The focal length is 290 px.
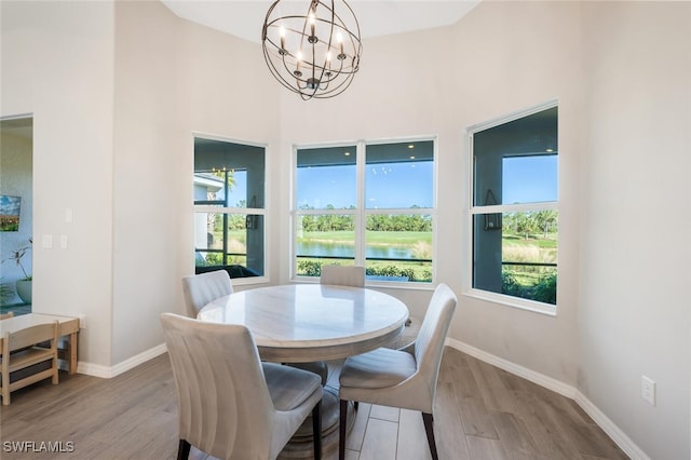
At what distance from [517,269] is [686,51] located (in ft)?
5.95

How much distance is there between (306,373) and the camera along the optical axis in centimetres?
157

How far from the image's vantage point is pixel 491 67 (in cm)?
281

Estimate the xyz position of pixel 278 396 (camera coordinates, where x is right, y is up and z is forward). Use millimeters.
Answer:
(-310, -766, 1352)

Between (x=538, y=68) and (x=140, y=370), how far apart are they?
424cm

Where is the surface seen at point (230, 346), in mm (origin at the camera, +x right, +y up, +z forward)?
(-398, -402, 1019)

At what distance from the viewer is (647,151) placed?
1.62 m

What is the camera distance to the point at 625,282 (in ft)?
5.77

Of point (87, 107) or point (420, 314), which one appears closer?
point (87, 107)

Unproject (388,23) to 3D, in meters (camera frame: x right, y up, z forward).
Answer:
(0.47, 2.26, 3.21)

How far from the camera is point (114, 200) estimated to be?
248 centimetres

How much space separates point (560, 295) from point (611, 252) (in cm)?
58

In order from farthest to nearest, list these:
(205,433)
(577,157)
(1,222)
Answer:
(1,222)
(577,157)
(205,433)

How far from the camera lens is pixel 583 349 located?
2.14 m

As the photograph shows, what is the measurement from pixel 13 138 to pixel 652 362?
608cm

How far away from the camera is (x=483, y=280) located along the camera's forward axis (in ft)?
9.95

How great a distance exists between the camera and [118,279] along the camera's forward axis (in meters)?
2.53

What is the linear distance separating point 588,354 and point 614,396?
317 millimetres

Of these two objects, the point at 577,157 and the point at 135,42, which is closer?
the point at 577,157

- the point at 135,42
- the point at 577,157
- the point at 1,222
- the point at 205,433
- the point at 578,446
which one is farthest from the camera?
the point at 1,222

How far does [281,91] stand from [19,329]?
3306mm

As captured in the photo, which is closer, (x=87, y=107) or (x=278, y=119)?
(x=87, y=107)

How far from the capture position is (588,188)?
2.12 meters
